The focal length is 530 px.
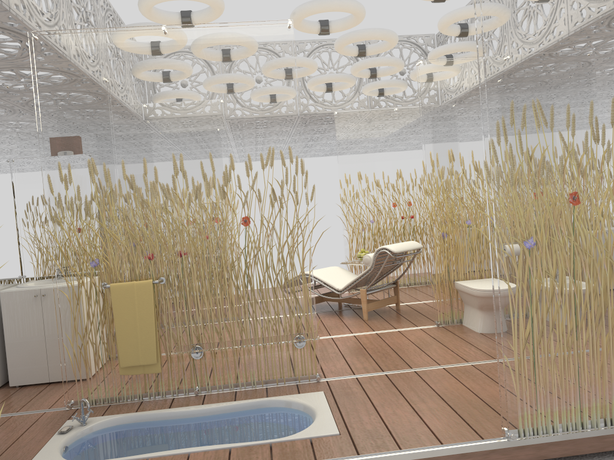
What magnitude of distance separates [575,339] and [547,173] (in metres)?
0.86

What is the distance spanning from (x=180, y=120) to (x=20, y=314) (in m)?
2.13

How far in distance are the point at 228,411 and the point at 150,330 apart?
764 mm

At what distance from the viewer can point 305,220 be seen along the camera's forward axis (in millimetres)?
3813

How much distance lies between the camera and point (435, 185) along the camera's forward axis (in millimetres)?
5183

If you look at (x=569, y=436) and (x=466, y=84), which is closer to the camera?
(x=569, y=436)

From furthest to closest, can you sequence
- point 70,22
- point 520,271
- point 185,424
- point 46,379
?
point 70,22
point 46,379
point 185,424
point 520,271

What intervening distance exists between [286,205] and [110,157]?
4.14 ft

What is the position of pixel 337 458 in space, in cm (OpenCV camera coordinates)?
(16, 115, 268)

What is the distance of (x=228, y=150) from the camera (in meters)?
3.74

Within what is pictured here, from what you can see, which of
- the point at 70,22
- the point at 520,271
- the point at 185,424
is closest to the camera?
the point at 520,271

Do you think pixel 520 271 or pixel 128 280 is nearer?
pixel 520 271

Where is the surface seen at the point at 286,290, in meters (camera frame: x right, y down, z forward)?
(-0.15, 0.43, 3.82)

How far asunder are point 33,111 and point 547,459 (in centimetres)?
481

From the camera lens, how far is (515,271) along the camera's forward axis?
2.67 meters

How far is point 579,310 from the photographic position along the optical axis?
2.71 meters

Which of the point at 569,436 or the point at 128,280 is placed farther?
the point at 128,280

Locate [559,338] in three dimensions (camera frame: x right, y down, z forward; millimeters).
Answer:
(1283, 551, 2706)

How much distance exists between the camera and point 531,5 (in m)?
2.63

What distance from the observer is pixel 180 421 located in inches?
136

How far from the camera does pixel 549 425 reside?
2.72 m

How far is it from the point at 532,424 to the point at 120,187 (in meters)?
2.92

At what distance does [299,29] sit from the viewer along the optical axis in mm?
5149
